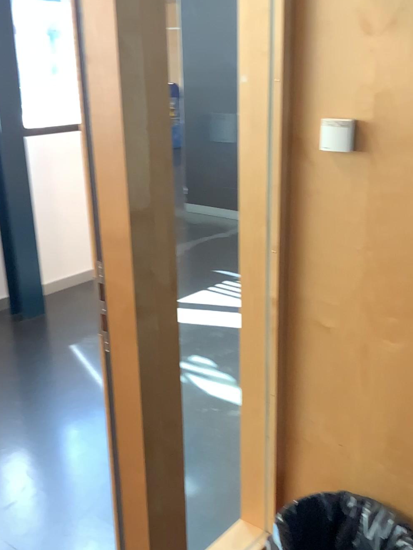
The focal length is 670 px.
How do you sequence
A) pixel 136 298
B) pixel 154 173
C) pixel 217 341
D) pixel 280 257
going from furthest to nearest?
pixel 217 341
pixel 280 257
pixel 136 298
pixel 154 173

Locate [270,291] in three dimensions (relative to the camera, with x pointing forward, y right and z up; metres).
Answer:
(1.88, 0.18, -0.05)

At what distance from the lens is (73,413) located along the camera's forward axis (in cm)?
306

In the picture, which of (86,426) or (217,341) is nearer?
(217,341)

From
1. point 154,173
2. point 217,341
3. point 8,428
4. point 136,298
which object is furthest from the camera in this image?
point 8,428

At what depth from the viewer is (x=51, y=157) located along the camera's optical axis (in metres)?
4.60

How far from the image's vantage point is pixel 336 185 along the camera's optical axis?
5.60 ft

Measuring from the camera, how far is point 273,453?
2.06 meters

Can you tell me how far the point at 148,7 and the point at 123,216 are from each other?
16.5 inches

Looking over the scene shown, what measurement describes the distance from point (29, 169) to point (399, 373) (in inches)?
129

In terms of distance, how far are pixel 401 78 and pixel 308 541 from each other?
130 centimetres

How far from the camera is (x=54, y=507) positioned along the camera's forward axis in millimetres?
2425

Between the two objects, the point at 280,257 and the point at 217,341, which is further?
the point at 217,341

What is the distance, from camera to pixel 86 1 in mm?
1262

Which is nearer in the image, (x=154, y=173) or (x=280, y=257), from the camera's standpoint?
(x=154, y=173)

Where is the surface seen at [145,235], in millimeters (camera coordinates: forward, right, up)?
(1444, -131, 85)

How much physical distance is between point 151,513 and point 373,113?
1.10 m

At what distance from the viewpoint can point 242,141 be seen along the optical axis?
183 cm

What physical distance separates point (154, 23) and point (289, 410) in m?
1.17

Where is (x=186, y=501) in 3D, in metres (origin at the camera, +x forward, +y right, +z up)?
(2.22, -0.07, -0.76)

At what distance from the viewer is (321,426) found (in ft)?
6.37

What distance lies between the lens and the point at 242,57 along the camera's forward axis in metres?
1.76

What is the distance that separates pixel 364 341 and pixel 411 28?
782 millimetres
